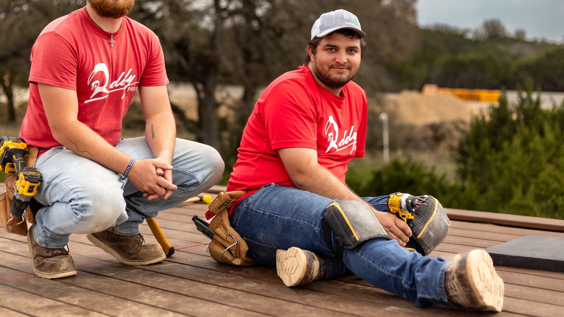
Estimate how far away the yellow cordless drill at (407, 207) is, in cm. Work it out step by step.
Opposite edges: (387, 204), (425, 204)
Real span ≈ 14.4 cm
Apparent span = 425 − 387 = 38 px
Focal length ≈ 640 px
Depth = focal length × real span / apparent span = 640 × 14.4 / 38 = 242.5 cm
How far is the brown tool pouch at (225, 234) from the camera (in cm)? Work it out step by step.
Opposite edges: (222, 191), (235, 265)
Real span ≈ 29.5 cm
Apparent span = √((235 − 222)² + (265 − 191)²) = 75 px
Depth = focal length × real span / apparent span = 640 × 29.5 / 75 = 251.7 cm
